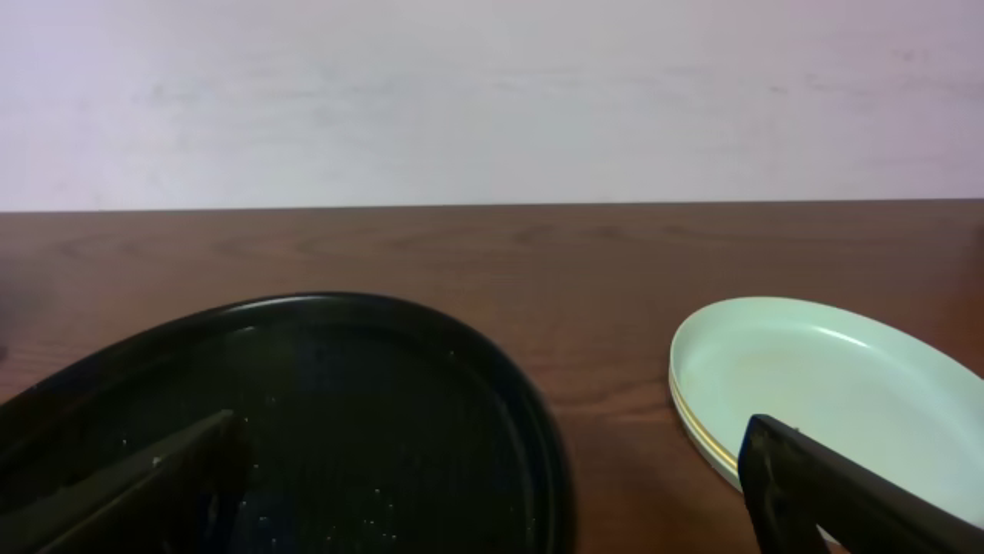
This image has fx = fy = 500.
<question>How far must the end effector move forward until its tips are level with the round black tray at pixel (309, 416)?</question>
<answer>Approx. 19.4 cm</answer>
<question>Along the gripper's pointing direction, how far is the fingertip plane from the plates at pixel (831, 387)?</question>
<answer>Approx. 20.3 cm</answer>
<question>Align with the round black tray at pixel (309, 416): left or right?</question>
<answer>Left</answer>
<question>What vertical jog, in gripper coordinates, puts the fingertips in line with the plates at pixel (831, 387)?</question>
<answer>13.7 cm down</answer>
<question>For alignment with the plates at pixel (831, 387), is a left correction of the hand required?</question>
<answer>Nope</answer>
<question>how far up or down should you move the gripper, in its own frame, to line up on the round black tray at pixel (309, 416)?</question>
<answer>15.5 cm down</answer>
